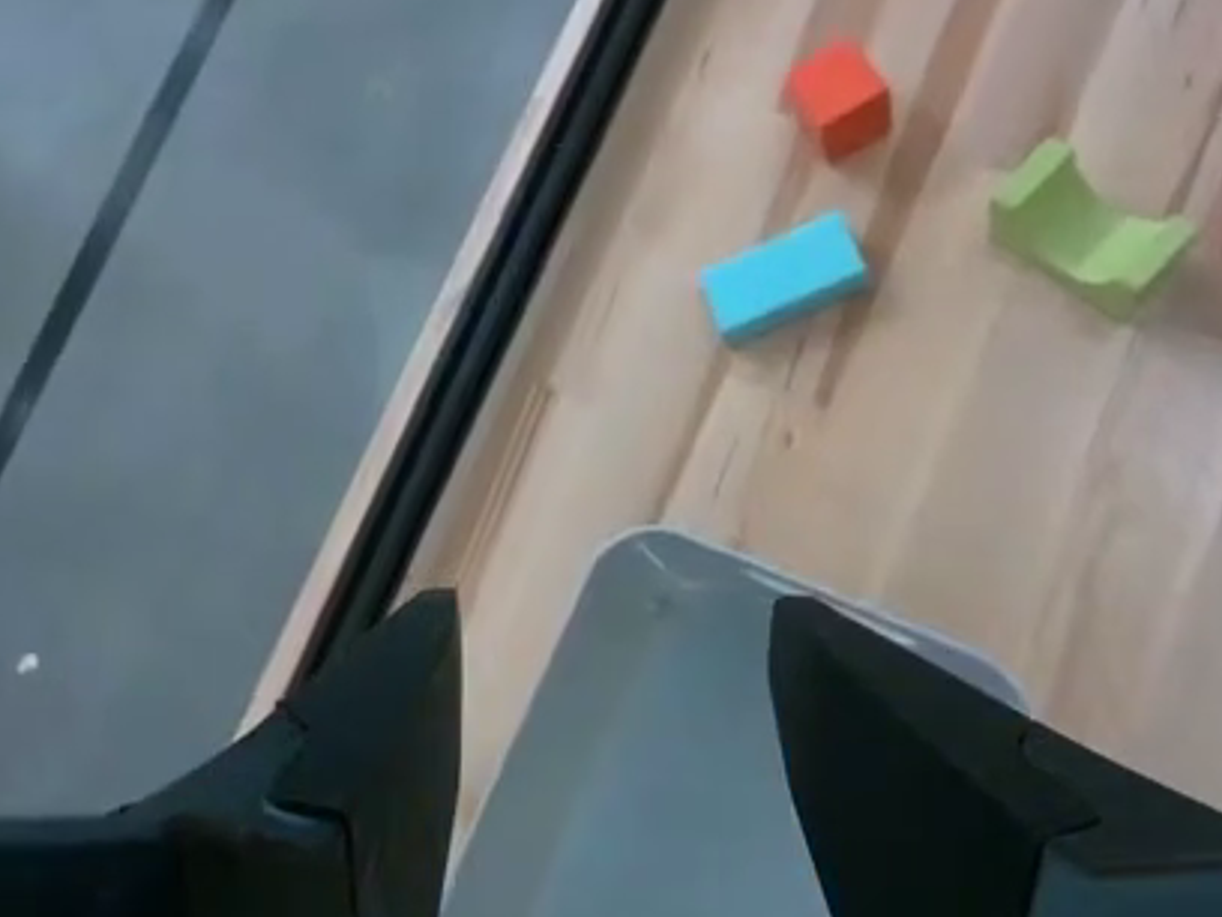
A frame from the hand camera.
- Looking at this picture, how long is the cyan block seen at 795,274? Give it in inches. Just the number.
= 2.4
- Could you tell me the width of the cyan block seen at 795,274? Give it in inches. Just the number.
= 1.3
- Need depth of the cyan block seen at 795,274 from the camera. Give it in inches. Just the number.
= 15.0
